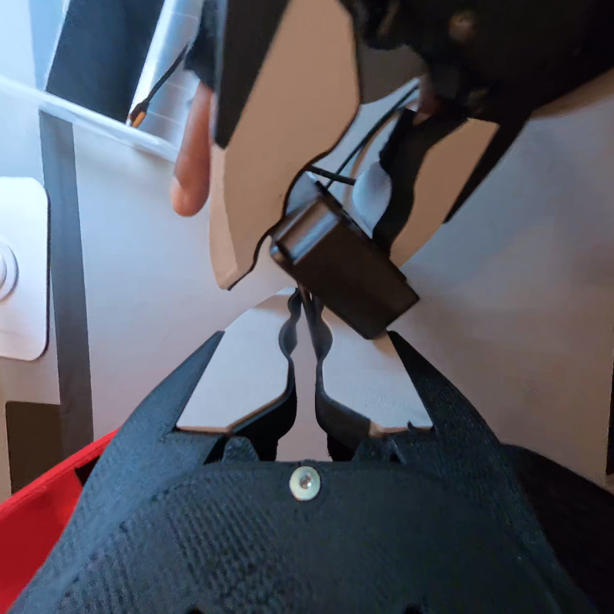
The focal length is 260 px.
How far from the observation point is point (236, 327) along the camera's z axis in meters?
0.097

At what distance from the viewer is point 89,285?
1.040 ft

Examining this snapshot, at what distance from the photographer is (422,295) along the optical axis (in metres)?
0.257

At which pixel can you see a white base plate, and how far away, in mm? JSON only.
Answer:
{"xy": [19, 265], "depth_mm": 326}

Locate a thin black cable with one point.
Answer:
(312,329)

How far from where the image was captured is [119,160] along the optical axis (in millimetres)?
300

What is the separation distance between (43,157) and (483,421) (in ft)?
1.618

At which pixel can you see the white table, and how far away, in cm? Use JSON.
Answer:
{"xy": [133, 265], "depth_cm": 30.6}

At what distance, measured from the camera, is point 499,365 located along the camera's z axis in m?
0.249

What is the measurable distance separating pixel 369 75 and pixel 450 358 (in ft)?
0.800

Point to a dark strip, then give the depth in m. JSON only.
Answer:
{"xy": [66, 232], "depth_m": 0.317}

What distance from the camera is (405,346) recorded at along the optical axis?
8.9 centimetres

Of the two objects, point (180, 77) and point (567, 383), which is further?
point (180, 77)

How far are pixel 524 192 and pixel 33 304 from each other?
22.18 inches

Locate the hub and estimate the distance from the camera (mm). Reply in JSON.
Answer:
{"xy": [345, 275], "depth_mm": 72}

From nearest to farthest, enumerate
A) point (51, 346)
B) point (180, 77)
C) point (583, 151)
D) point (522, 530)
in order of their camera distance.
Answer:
point (522, 530) < point (583, 151) < point (180, 77) < point (51, 346)

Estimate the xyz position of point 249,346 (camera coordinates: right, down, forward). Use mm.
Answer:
(-20, 13, 88)

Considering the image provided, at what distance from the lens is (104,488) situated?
0.171 ft

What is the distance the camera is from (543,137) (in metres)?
0.231

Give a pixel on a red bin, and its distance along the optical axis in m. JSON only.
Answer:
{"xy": [40, 515], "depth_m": 0.327}

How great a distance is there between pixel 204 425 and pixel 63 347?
15.37 inches

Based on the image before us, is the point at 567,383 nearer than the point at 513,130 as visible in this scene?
No

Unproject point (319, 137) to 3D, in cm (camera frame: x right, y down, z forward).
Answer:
(0.4, -4.9, 7.5)
